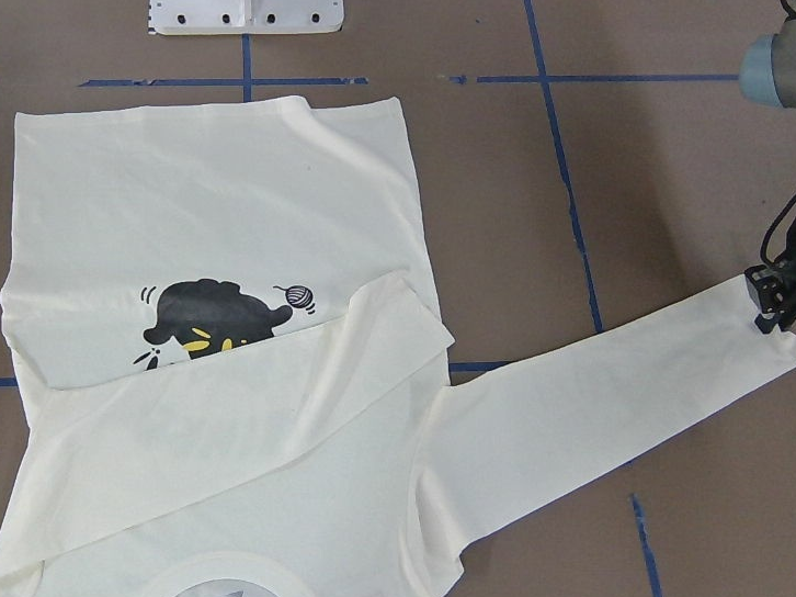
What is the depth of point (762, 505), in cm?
80.0
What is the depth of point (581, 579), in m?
0.758
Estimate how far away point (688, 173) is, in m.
0.972
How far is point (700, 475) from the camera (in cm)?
81.1
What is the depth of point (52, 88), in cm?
97.8
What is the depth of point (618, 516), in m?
0.786
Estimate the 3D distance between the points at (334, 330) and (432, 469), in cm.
18.2
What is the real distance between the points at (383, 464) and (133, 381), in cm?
28.0
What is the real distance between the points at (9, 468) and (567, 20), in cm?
92.4
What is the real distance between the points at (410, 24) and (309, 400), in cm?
56.1
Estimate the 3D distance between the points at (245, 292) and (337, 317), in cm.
10.8
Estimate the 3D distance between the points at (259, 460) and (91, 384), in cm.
20.0
